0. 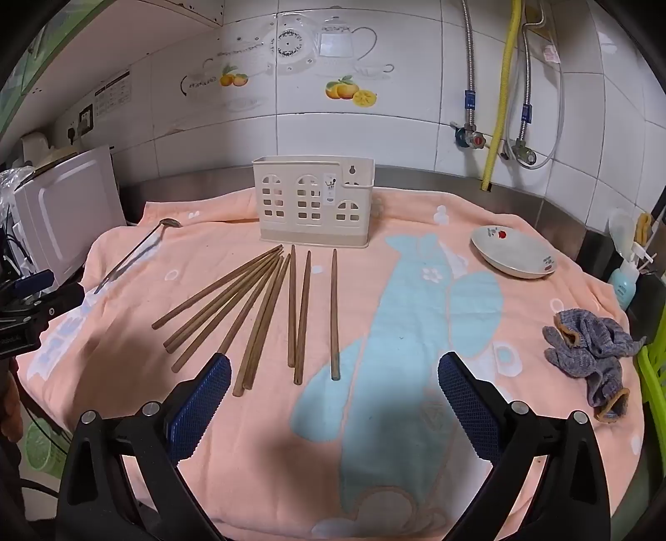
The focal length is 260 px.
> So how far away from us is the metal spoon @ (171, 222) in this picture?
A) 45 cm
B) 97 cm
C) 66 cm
A
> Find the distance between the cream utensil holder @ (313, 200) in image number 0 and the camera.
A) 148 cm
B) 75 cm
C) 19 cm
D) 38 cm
D
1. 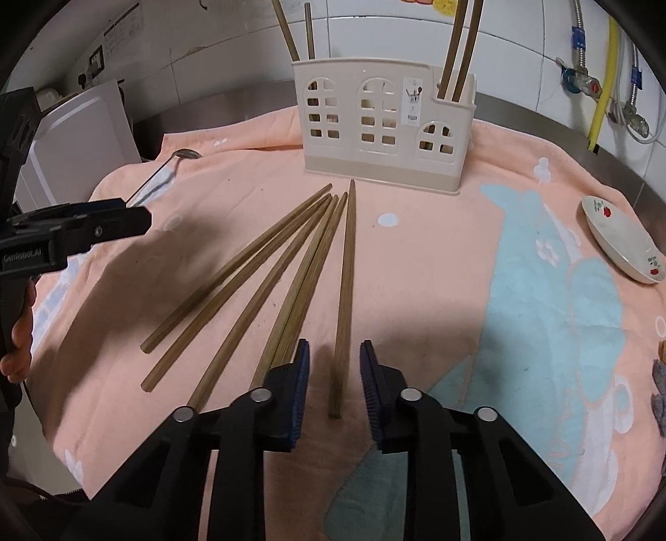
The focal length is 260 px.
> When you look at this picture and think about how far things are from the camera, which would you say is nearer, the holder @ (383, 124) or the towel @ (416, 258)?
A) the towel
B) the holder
A
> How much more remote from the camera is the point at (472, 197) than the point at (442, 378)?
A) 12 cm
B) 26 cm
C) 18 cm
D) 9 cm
A
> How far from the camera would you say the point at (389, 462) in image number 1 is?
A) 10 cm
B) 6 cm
A
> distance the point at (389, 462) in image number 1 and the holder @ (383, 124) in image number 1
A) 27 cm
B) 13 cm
A
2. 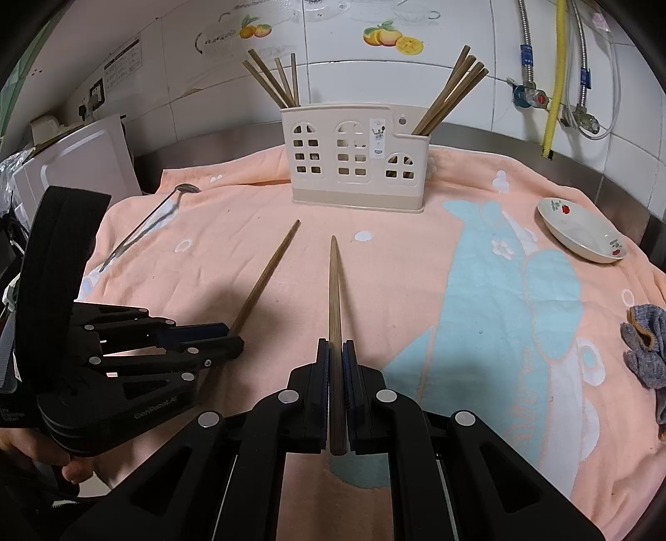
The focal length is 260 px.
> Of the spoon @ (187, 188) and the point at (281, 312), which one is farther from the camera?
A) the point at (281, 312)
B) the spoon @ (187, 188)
B
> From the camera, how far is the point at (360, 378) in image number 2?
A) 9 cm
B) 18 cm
A
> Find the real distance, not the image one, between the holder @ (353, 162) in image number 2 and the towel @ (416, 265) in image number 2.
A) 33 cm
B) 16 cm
B
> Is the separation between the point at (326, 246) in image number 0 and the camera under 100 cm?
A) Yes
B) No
A
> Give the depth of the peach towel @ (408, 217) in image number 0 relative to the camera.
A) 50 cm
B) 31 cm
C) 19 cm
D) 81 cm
A
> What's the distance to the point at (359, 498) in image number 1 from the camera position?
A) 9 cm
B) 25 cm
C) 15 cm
A
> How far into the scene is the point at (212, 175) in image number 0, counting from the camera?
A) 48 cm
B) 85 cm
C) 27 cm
A
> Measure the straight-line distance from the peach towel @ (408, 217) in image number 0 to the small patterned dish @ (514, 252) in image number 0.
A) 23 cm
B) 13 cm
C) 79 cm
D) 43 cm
A
